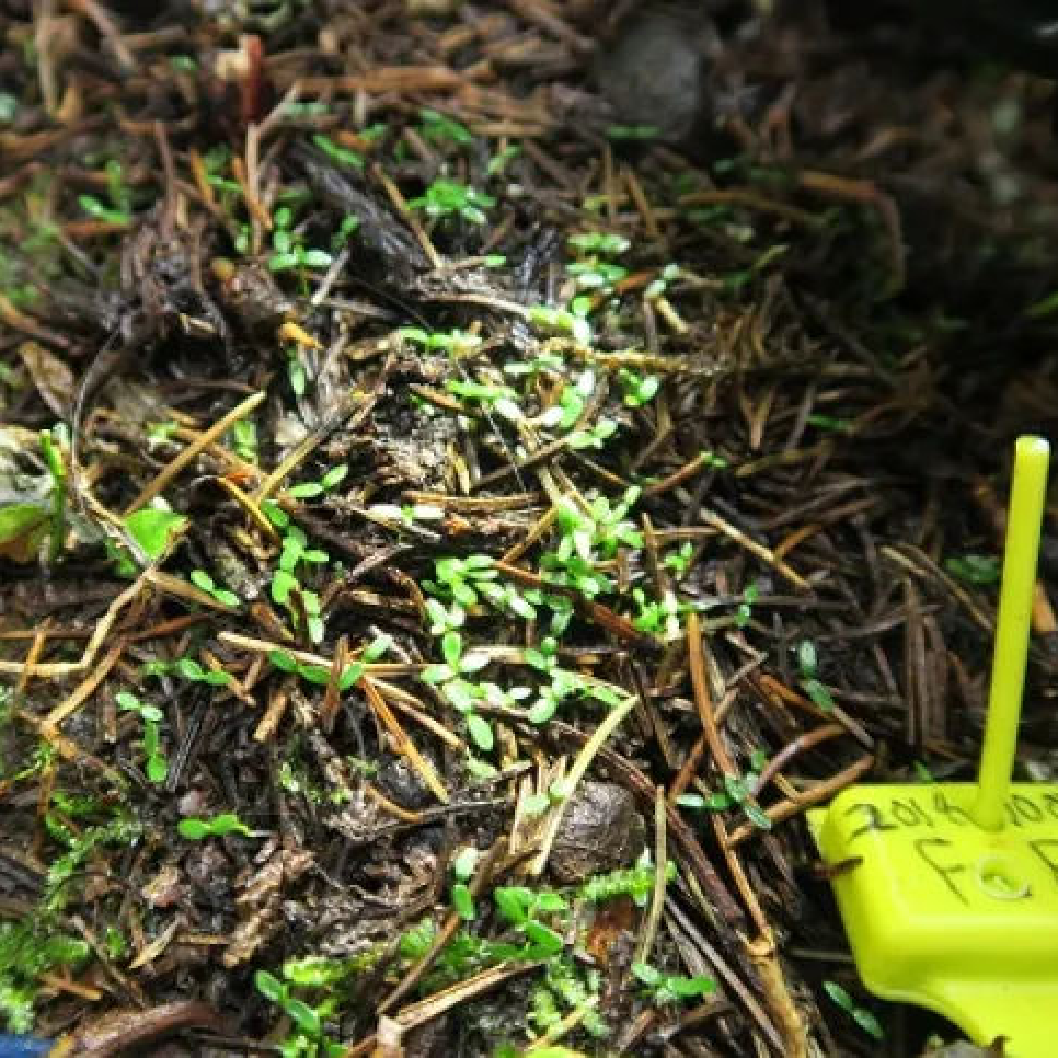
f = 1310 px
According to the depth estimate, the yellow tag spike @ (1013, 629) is 126 millimeters from the camera.
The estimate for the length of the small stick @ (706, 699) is 18 millimeters.
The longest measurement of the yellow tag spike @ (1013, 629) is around 38 millimeters.
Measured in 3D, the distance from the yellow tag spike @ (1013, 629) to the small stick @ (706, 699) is 33 millimeters.
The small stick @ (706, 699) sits 144 millimeters from the camera.
